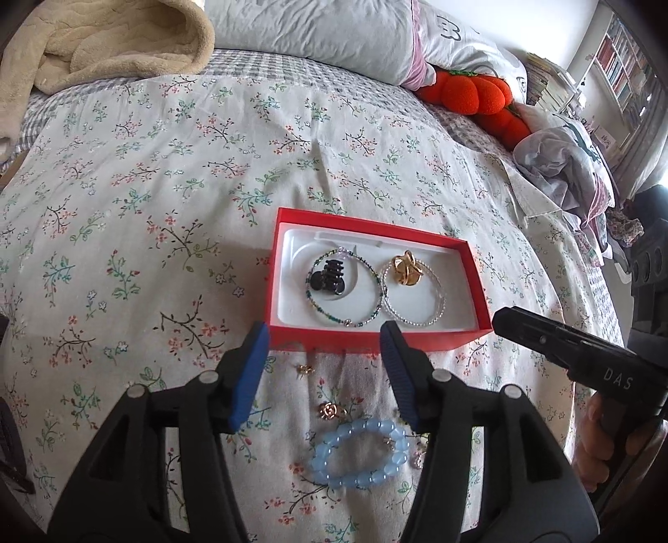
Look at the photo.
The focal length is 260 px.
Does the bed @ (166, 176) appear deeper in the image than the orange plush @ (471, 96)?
No
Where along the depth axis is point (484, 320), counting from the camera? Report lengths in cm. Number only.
18.2
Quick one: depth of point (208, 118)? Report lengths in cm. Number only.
30.8
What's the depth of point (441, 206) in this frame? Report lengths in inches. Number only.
13.3
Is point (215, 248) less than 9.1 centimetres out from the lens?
No
